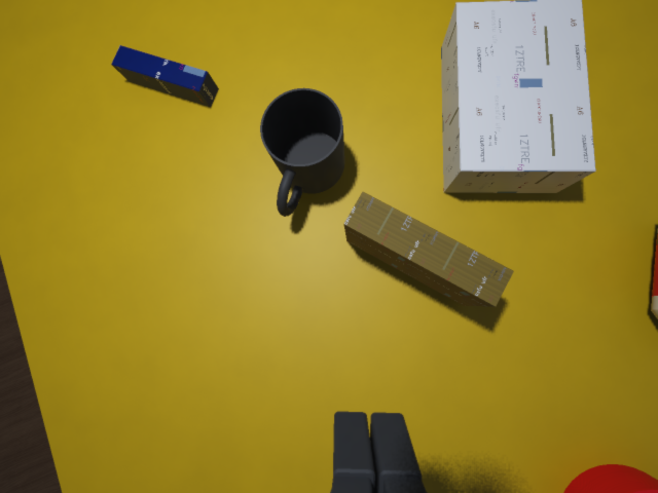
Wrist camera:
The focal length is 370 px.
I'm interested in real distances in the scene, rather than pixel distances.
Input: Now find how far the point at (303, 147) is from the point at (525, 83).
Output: 8.7 inches
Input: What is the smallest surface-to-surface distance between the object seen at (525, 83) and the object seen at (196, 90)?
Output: 10.0 inches
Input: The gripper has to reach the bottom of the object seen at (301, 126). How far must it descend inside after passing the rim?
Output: 3.1 inches
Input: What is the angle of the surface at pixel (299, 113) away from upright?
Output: 1 deg
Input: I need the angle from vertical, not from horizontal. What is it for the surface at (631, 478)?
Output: 0 deg
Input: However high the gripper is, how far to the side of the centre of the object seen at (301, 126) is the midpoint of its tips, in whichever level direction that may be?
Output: 7.8 inches
